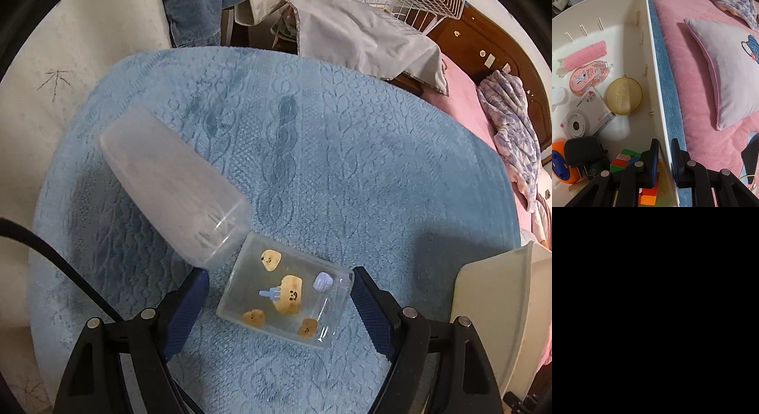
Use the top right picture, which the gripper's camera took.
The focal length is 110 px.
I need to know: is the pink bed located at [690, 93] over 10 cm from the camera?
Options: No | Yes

Yes

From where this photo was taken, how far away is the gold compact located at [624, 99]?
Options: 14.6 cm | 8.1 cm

14.6 cm

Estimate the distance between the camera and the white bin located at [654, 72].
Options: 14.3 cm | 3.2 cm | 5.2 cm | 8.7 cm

8.7 cm

